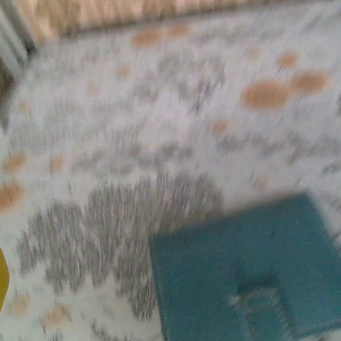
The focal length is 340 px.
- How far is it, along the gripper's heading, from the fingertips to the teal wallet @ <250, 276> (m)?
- 0.062m
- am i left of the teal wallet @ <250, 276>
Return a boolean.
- True
